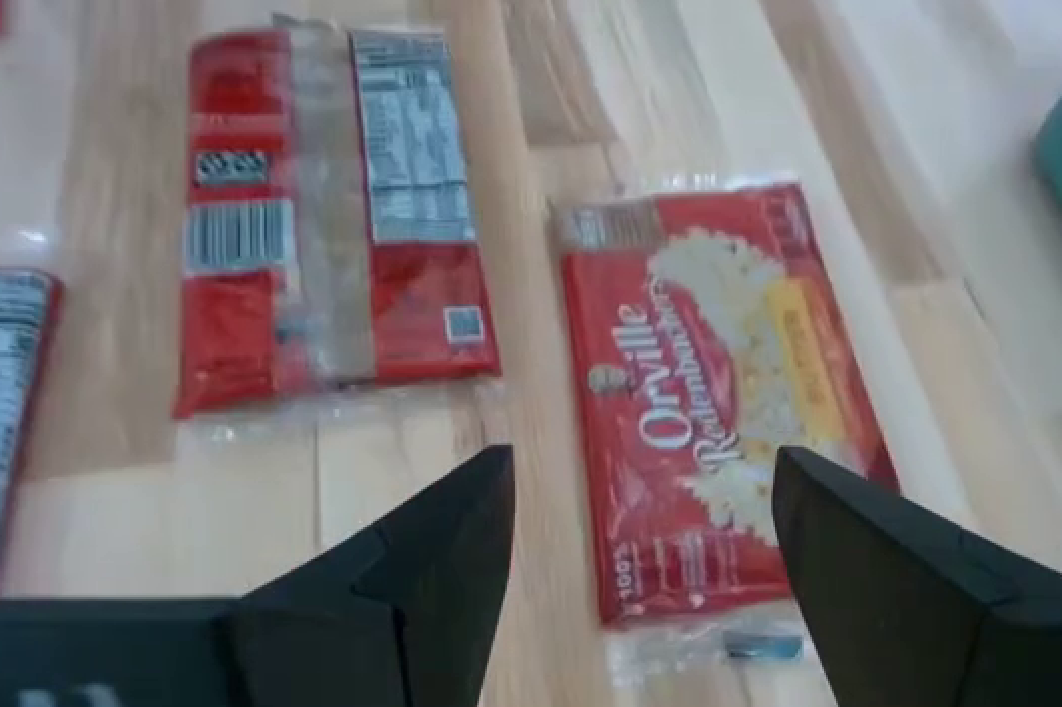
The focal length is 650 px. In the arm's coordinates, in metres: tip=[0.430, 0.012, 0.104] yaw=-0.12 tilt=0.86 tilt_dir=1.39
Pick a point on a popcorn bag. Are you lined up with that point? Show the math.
Popcorn bag: at (331, 259)
Spot straight below the gripper: (601, 577)
Offset right in the image ≈ -0.099 m
Offset up in the image ≈ 0.111 m
Image right, in the arm's axes = (cos(yaw), sin(yaw)) = (cos(-0.12), sin(-0.12)) = (0.993, -0.120)
Image up, in the arm's axes = (-sin(yaw), cos(yaw)) = (0.120, 0.993)
Move = offset right · image right + offset up · image up = -0.099 · (0.993, -0.120) + 0.111 · (0.120, 0.993) = (-0.085, 0.122) m
Goal = tip + move = (0.430, 0.012) + (-0.085, 0.122) = (0.345, 0.134) m
Distance to move = √((-0.085)² + 0.122²) = 0.149 m
Lined up (within 0.02 m)? 0.149 ≥ 0.02, so no
